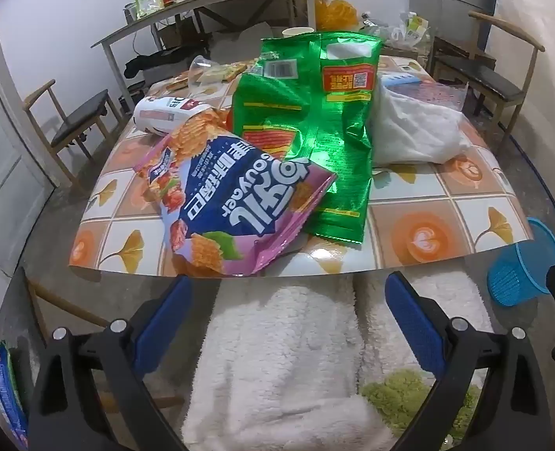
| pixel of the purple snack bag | column 234, row 203 |
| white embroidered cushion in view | false |
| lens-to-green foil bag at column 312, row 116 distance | 23.2 centimetres |
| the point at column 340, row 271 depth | 18.8 centimetres |
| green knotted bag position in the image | no green knotted bag in view |
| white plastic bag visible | true |
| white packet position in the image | column 167, row 113 |
